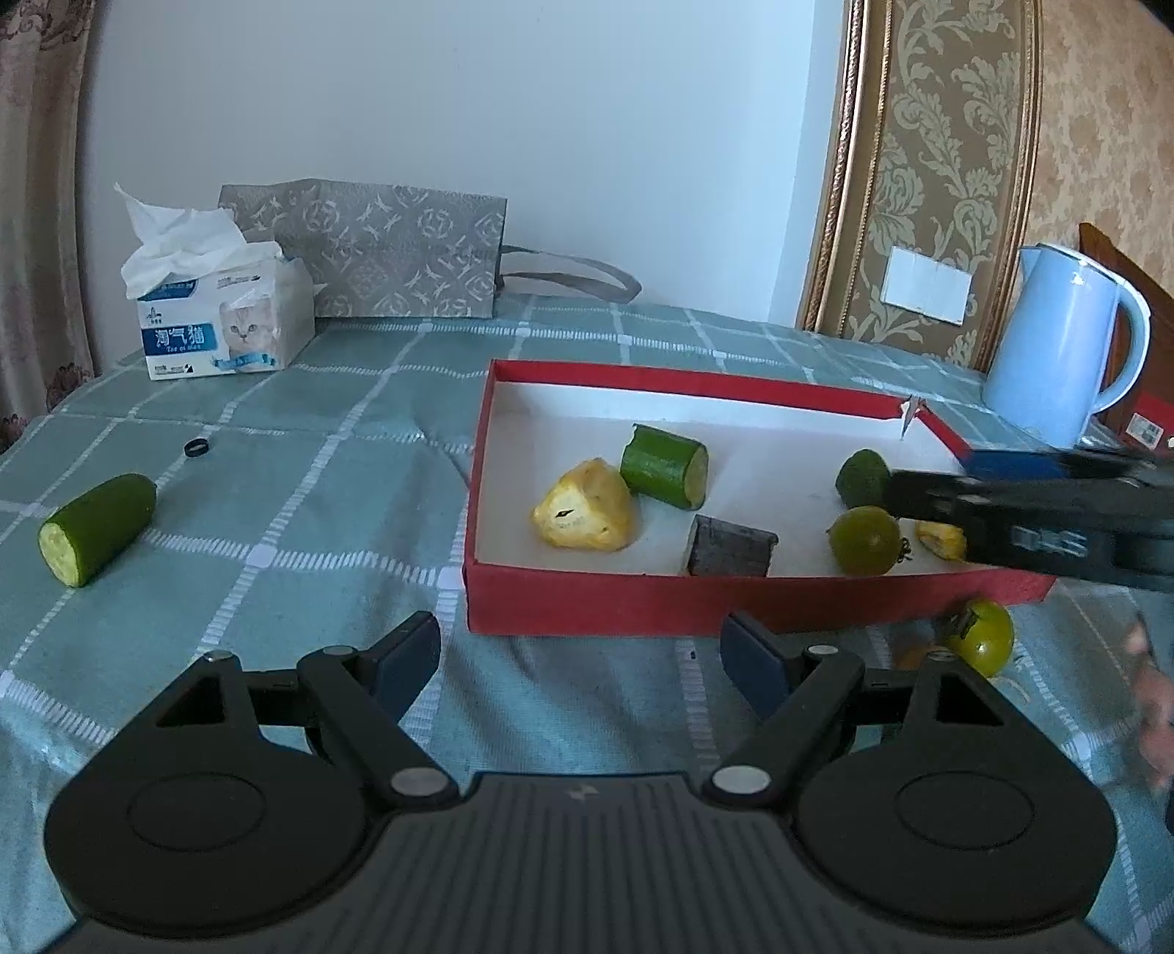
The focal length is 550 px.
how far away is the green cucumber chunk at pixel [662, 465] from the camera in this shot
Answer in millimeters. 249
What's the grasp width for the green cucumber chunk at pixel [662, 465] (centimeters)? 4.3
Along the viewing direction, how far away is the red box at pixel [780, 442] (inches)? 13.6
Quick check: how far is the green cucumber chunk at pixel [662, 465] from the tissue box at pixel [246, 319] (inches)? 12.4
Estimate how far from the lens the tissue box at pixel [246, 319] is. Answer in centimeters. 33.3
